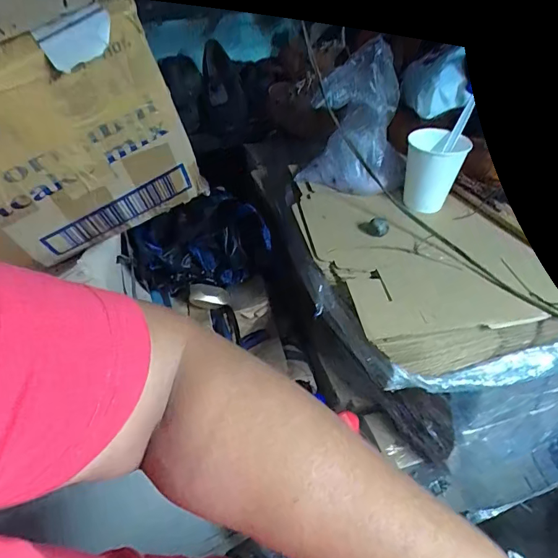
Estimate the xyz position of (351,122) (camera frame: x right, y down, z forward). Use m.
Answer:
(0.099, -0.214, 0.587)

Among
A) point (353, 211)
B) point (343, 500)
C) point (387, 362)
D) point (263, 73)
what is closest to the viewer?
point (343, 500)

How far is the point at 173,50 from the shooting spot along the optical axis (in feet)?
2.888

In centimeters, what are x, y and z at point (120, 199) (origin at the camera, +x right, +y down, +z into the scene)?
(-16.1, -8.1, 43.6)

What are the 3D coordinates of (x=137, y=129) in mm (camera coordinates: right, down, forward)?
(-130, -137, 394)

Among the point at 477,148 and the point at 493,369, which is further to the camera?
the point at 477,148

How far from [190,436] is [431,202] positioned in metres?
0.451

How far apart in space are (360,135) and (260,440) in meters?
0.460

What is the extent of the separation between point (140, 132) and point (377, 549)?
369 millimetres

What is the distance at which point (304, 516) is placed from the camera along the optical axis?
0.637 feet

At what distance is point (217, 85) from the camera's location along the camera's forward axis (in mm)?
843

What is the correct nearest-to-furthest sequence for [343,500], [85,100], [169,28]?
[343,500], [85,100], [169,28]

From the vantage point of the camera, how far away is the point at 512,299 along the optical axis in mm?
439

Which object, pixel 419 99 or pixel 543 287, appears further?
pixel 419 99

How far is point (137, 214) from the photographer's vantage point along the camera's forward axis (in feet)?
1.530

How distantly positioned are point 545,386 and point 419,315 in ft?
0.547

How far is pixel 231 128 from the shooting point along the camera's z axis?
2.704 feet

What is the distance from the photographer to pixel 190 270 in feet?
1.893

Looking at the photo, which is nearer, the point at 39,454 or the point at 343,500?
the point at 39,454

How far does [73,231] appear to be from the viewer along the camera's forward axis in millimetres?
438

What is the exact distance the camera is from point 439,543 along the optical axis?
0.191 meters

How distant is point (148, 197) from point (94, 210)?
0.056m

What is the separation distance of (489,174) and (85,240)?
1.653ft
